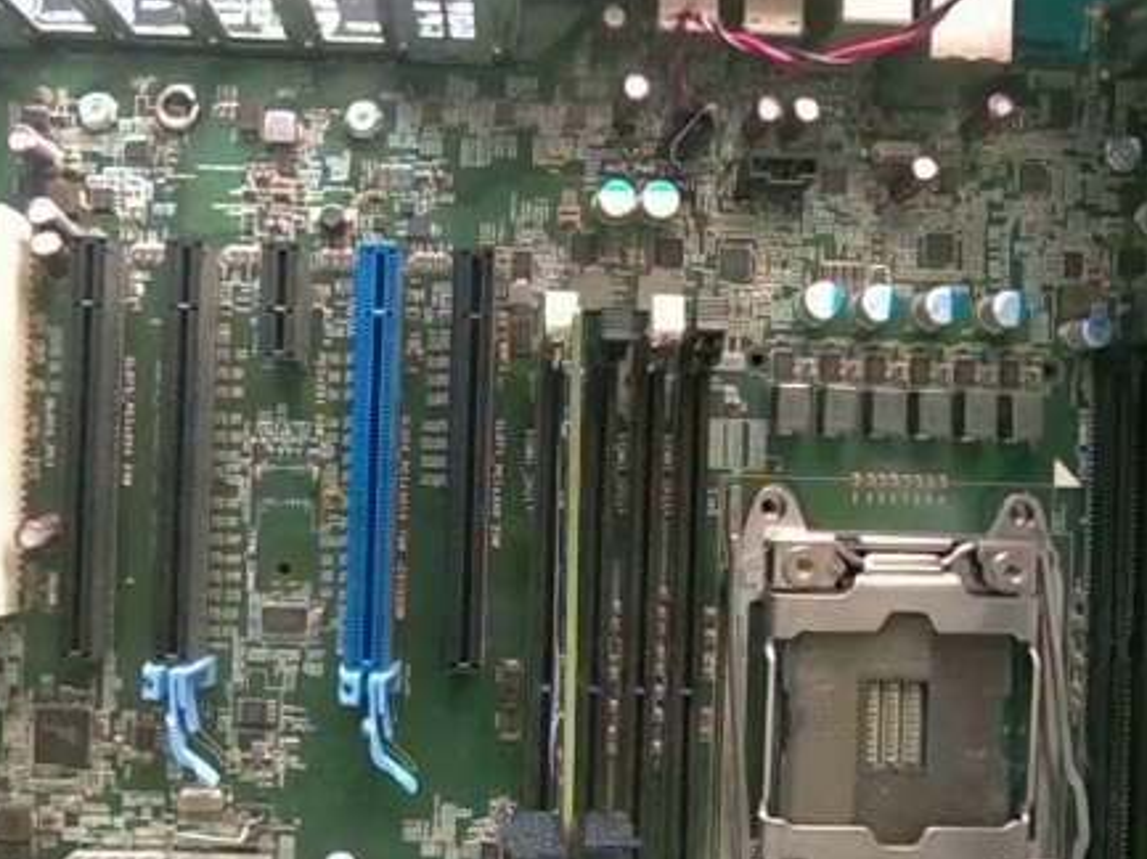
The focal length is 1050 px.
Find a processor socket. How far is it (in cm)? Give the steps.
Position in the image: (891, 725)
Endpoints: (718, 717), (1068, 724)
Span in the image = √((1068 − 718)² + (724 − 717)²) = 350 px
True span ≈ 7.8 cm
Depth = focal length × true span ÷ span in the image = 1050 × 7.8 ÷ 350 = 23.4 cm
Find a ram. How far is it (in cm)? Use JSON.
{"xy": [570, 579], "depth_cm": 22.5}
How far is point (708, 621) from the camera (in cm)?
22.8
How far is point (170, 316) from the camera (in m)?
0.223
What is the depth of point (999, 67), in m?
0.209
